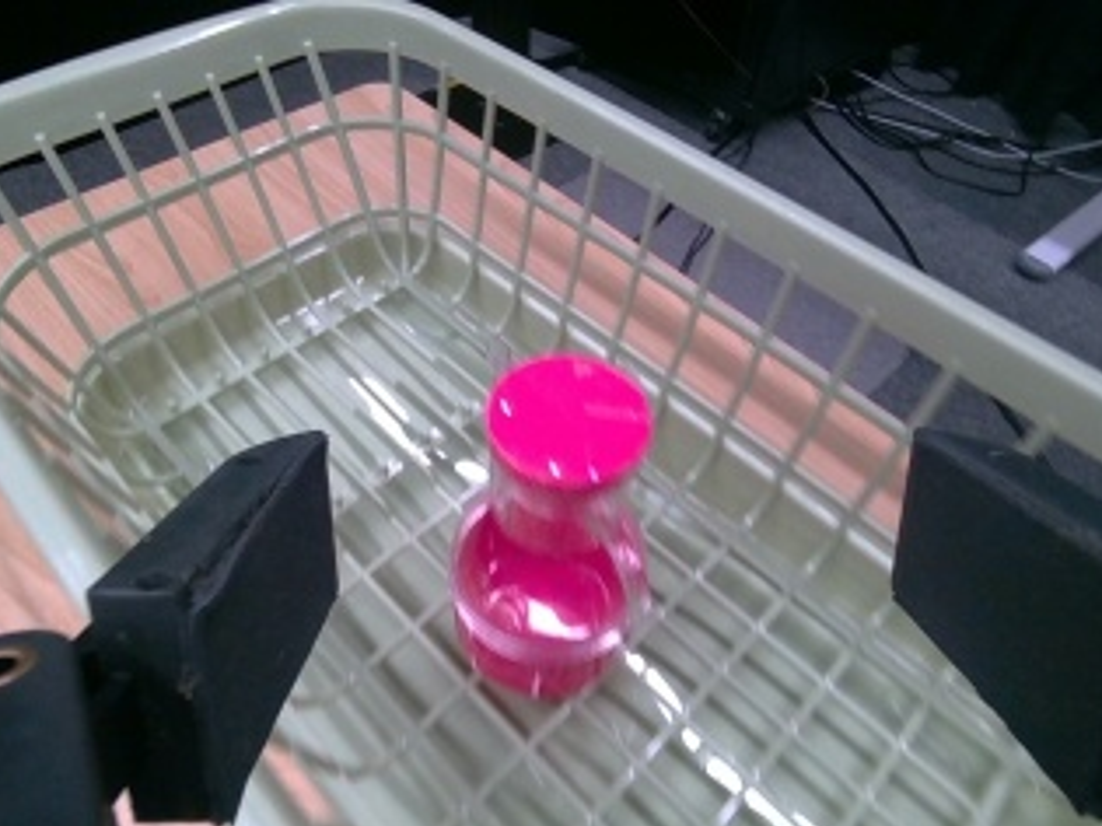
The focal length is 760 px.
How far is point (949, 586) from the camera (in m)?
0.089
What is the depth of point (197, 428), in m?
0.335
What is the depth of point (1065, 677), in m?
0.072
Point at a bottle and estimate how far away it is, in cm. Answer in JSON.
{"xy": [551, 544], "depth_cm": 21.1}
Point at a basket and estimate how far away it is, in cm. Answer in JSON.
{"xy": [183, 306], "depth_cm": 33.6}
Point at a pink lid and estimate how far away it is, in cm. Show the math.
Position in the image: (571, 407)
Edges: (488, 421), (648, 421)
Apparent size = 648 − 488 = 160 px
True size ≈ 4.1 cm
Depth = focal length × true size / apparent size = 760 × 4.1 / 160 = 19.5 cm
